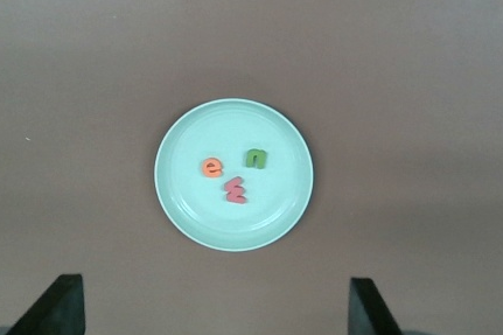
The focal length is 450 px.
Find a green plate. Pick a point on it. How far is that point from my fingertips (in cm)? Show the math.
Where the fingertips would meet: at (220, 287), depth: about 16.4 cm
Green plate: at (180, 193), depth: about 58.5 cm
Ahead = object depth - fingertip depth = 58.5 - 16.4 = 42.1 cm
Right of the fingertips: about -8.0 cm
Down from the fingertips: about 3.1 cm
Total distance = sqrt(ahead^2 + right^2 + down^2) = sqrt(42.1^2 + (-8.0)^2 + 3.1^2) = 43.0 cm
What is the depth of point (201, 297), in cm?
61.9
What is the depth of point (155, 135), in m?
0.582
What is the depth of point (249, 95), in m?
0.570
